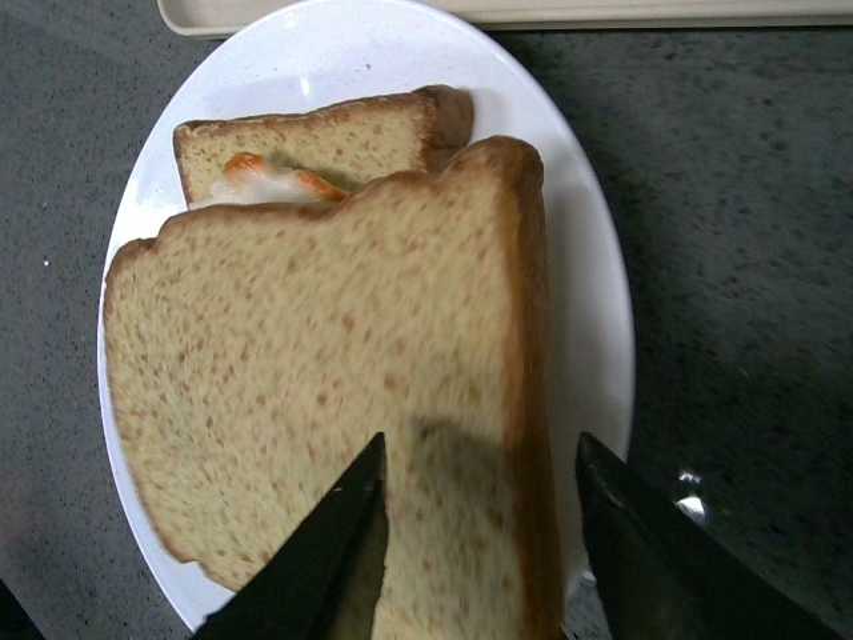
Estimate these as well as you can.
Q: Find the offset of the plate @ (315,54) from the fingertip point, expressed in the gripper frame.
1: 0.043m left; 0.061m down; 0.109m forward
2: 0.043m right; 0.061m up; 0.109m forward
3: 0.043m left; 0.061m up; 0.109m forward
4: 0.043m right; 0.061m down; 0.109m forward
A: 3
